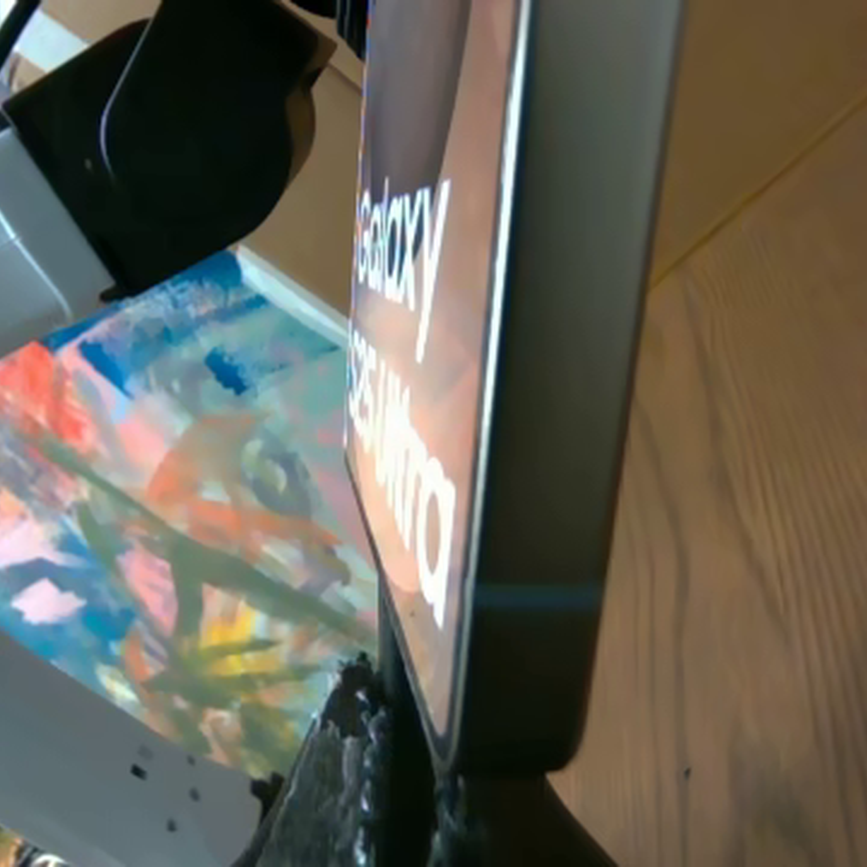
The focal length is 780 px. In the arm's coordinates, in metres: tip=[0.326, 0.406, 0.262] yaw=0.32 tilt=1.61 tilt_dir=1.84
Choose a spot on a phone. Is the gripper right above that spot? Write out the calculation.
Phone: pixel (516, 85)
Where the gripper would land: right of the picture
Gap right in the picture ≈ 0.057 m (measured parallel to the ground, though from here the point appears left of the landing spot)
Gap up in the picture ≈ -0.025 m
Picture right, in the arm's axes = (cos(yaw), sin(yaw)) = (cos(0.32), sin(0.32)) = (0.949, 0.315)
Picture up, in the arm's axes = (-sin(yaw), cos(yaw)) = (-0.315, 0.949)
Move = gap right · picture right + gap up · picture up = 0.057 · (0.949, 0.315) + (-0.025) · (-0.315, 0.949) = (0.062, -0.006) m
Goal = tip + move = (0.326, 0.406) + (0.062, -0.006) = (0.388, 0.400) m
Distance to move = √(0.062² + (-0.006)²) = 0.062 m
Lined up (within 0.02 m)? 0.062 ≥ 0.02, so no
